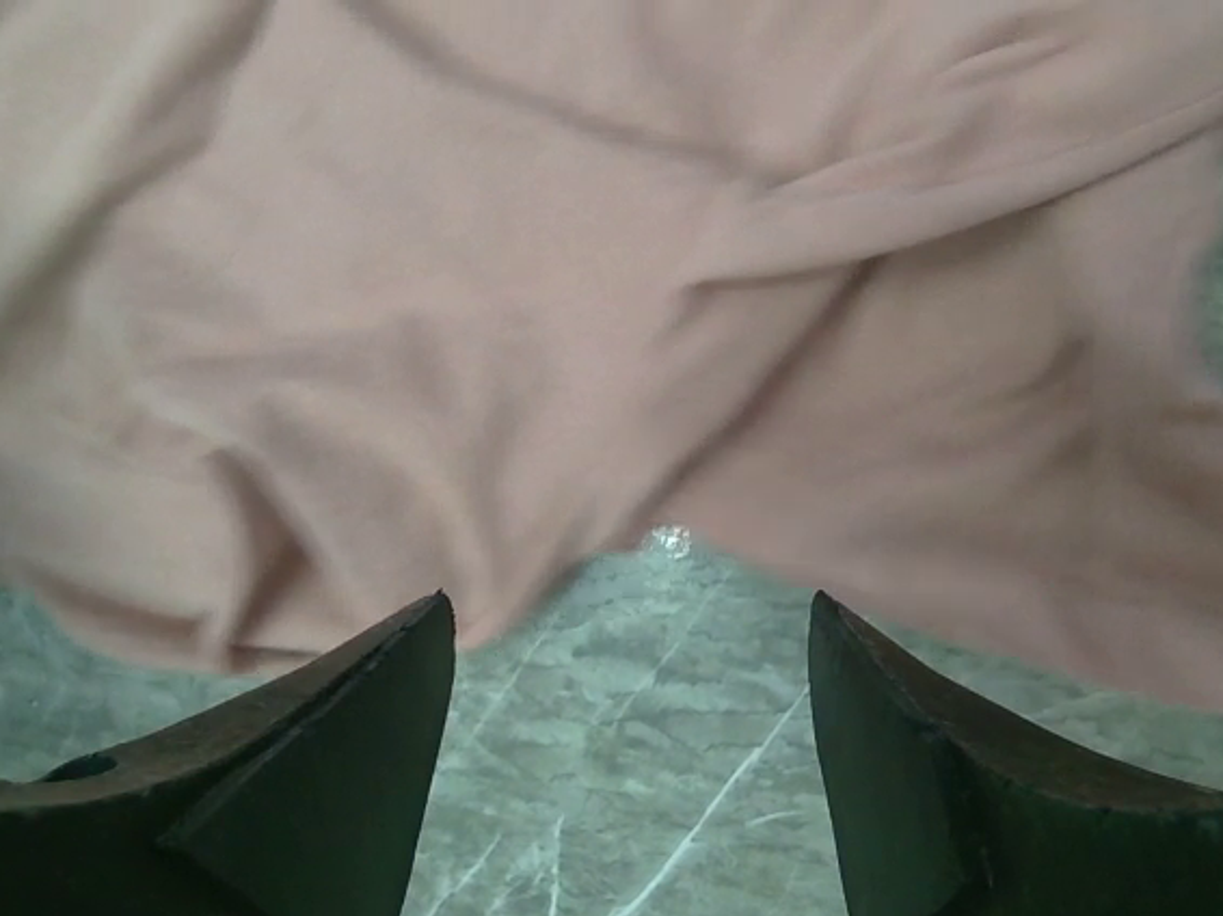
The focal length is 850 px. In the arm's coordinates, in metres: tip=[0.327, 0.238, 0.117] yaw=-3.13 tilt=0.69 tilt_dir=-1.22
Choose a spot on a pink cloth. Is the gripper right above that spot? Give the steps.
Pink cloth: at (359, 307)
Spot straight below the gripper: (736, 500)
Gap right in the image ≈ -0.117 m
Gap up in the image ≈ 0.055 m
Image right, in the arm's axes = (cos(yaw), sin(yaw)) = (cos(-3.13), sin(-3.13)) = (-1.000, -0.012)
Image up, in the arm's axes = (-sin(yaw), cos(yaw)) = (0.012, -1.000)
Move = gap right × image right + gap up × image up = -0.117 × (-1.000, -0.012) + 0.055 × (0.012, -1.000) = (0.118, -0.054) m
New position = tip + move = (0.327, 0.238) + (0.118, -0.054) = (0.445, 0.184) m
Length of the move = √(0.118² + (-0.054)²) = 0.130 m
Lined up (within 0.02 m)? 0.130 ≥ 0.02, so no
